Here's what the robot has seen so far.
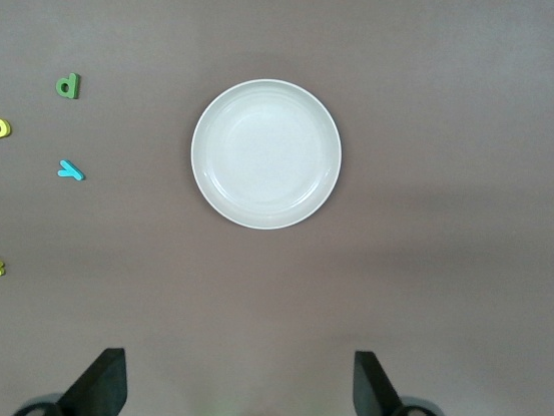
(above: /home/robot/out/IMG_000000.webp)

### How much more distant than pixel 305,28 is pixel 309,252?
Approx. 7.9 centimeters.

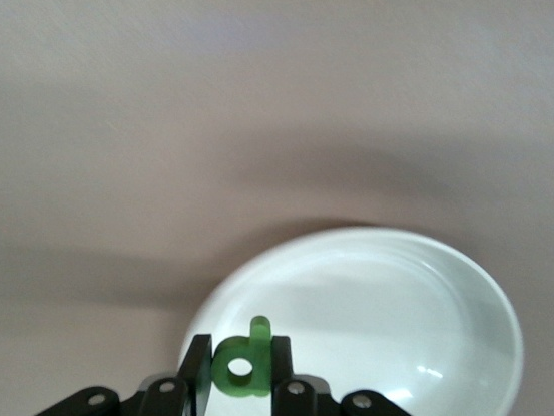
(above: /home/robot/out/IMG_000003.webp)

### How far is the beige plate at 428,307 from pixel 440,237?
Approx. 4.4 centimeters.

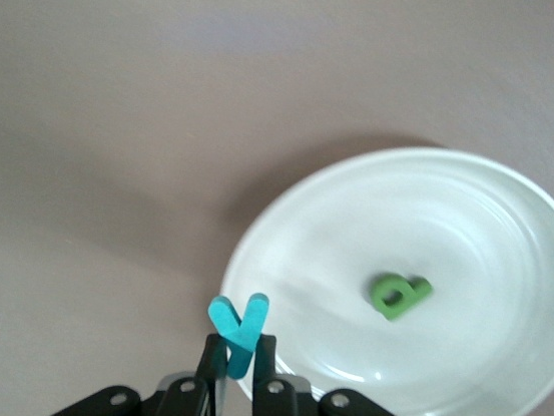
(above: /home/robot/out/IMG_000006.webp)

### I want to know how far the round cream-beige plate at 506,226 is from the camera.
Approx. 20.9 centimeters.

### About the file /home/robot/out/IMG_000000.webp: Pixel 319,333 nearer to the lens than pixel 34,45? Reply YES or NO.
NO.

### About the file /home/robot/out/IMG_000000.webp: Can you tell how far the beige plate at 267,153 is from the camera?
Approx. 53.3 centimeters.

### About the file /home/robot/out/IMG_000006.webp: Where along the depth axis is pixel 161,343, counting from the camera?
Approx. 25.0 centimeters.

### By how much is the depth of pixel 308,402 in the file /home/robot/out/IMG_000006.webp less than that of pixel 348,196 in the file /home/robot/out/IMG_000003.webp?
10.1 centimeters.

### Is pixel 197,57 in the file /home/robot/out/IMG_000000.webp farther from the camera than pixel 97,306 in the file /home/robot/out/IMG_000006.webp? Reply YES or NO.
YES.

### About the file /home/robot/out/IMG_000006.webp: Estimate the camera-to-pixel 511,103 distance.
Approx. 19.9 centimeters.

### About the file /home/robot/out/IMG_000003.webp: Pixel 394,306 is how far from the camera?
Approx. 23.4 centimeters.

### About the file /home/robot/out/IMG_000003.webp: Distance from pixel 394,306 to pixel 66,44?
Approx. 22.7 centimeters.

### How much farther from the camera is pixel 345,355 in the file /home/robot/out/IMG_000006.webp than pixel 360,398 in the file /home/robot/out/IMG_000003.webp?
13.6 centimeters.

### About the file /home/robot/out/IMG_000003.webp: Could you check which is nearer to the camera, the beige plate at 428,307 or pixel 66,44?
Pixel 66,44.

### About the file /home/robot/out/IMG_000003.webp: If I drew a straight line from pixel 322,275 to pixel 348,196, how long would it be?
Approx. 4.8 centimeters.

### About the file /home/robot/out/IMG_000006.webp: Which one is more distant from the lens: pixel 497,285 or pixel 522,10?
Pixel 497,285.

